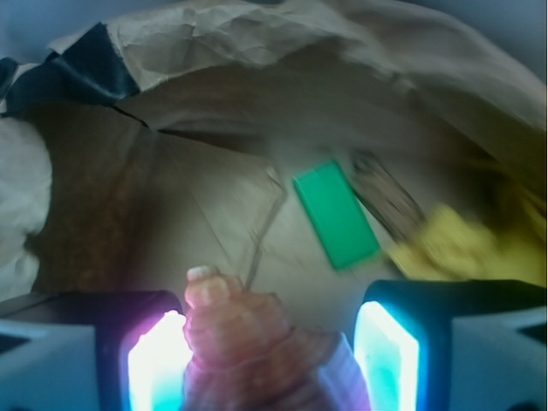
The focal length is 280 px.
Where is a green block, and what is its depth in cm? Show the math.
Position in the image: (337, 217)
Opposite edges: (314, 169), (358, 261)
Span in pixels = √((358 - 314)² + (261 - 169)²) = 102 px
Actual span ≈ 6.1 cm
Depth = focal length × actual span / span in pixels = 280 × 6.1 / 102 = 16.7 cm
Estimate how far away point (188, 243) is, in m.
0.18
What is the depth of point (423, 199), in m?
0.16
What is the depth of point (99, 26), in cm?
7.3
